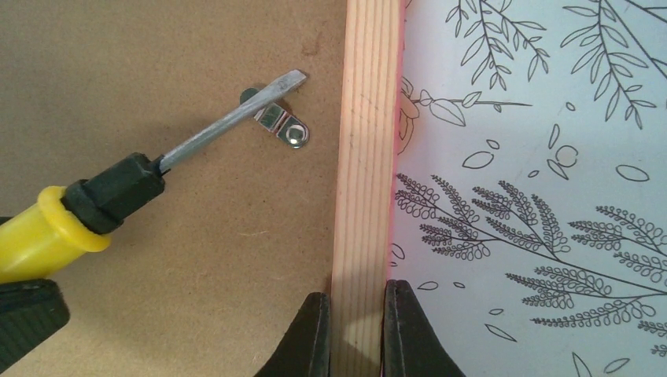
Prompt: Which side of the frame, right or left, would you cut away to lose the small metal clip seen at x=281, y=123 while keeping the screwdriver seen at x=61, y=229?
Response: Right

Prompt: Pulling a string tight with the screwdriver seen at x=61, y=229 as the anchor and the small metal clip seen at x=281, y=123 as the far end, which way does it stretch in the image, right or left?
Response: Right

